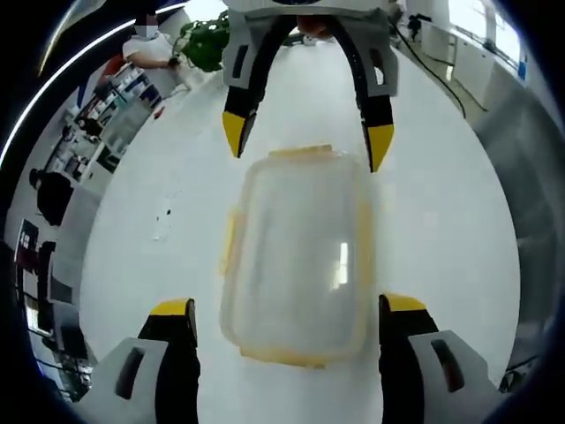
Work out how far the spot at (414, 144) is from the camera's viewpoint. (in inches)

The spot at (414, 144) sits about 8.6 inches away.

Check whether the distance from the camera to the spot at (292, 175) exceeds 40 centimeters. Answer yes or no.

no

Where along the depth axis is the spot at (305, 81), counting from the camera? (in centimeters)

I'd estimate 36.2 centimeters.

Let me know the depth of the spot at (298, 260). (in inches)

7.8 inches from the camera.

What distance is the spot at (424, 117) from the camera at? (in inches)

I'd say 9.2 inches.

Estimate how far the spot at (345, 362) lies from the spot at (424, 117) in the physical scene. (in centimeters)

Just about 38.2 centimeters.

